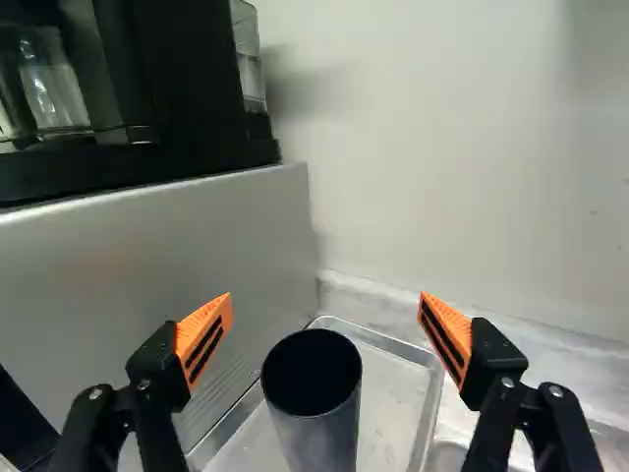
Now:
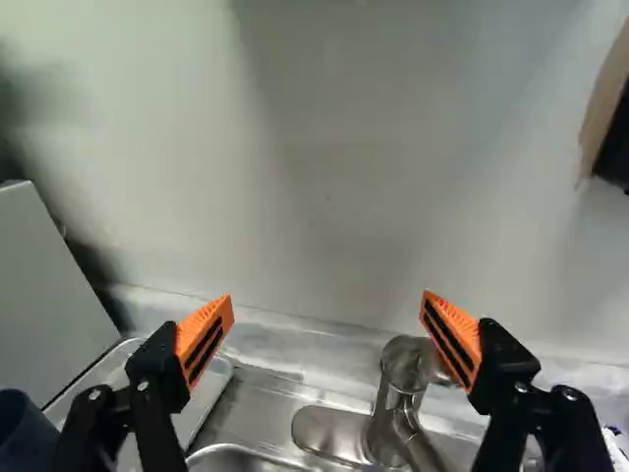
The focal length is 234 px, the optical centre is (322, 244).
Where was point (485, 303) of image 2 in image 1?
out of view
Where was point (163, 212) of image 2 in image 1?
[395, 198]
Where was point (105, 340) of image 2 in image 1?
[308, 313]
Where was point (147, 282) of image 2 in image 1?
[342, 267]
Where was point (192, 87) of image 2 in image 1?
[488, 73]
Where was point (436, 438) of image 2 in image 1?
out of view
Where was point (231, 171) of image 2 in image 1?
[501, 154]
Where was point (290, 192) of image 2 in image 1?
[575, 175]
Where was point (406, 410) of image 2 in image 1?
out of view
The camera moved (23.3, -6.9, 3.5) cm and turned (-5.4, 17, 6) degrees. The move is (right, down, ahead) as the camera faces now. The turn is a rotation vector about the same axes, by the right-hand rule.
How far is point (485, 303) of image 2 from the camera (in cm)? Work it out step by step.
In image 1: out of view, so can't triangulate
Estimated depth ~ 29.6 cm
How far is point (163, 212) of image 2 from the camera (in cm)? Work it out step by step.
In image 1: (395, 198)
Lens distortion: small
With the camera's turn undone = (395, 198) rotated by (5.4, -17, -6) degrees = (318, 173)
Parallax in x = 318 - 163 = 155 px
Pixels from centre = 318 - 322 = -4 px
Depth = (focal length * move right - pixels from centre * move ahead) / parallax = (234 * 23.3 - (-4) * 3.5) / 155 = (5452.2 - (-14)) / 155 = 5466.2 / 155 = 35.3 cm
